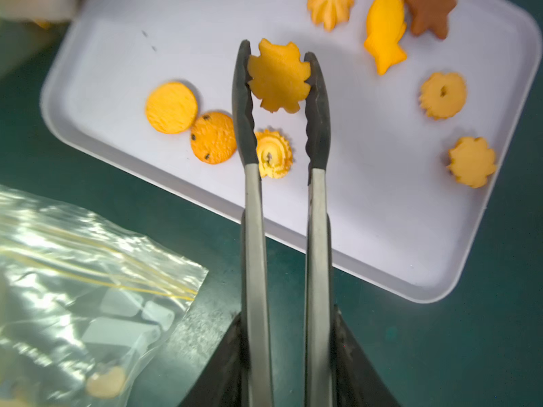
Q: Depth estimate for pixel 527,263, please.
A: Looks like 206mm.
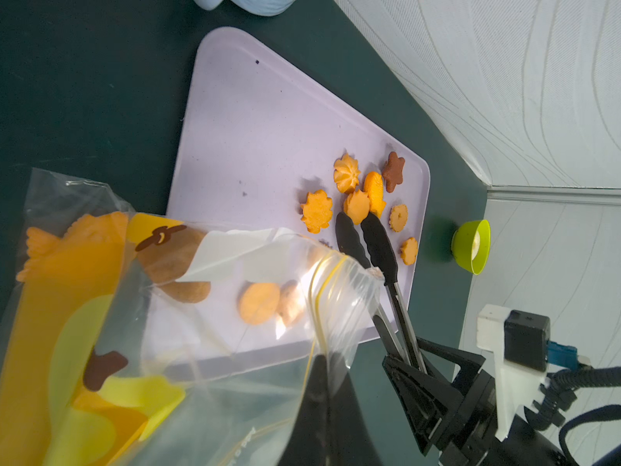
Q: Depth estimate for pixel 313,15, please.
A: Looks like 257mm.
